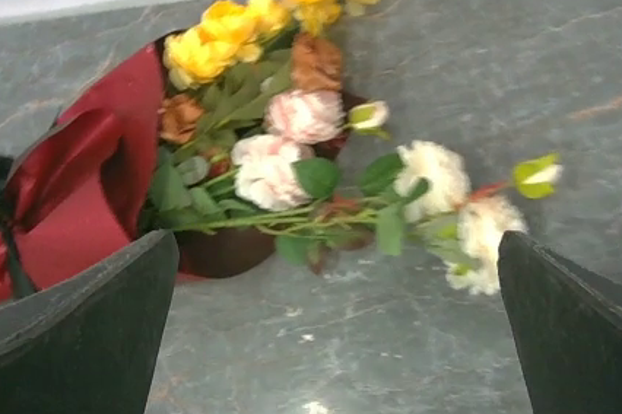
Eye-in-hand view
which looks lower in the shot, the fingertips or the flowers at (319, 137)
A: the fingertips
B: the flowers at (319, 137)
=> A
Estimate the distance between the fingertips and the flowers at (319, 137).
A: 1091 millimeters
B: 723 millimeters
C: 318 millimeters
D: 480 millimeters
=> C
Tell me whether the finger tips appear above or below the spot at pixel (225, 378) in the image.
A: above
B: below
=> A
